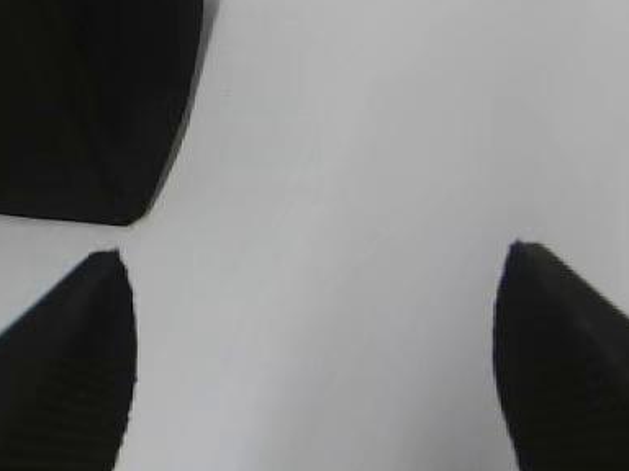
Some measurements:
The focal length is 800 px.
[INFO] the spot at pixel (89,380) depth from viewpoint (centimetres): 10
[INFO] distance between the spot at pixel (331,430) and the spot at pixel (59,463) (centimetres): 31
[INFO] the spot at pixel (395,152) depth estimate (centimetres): 43
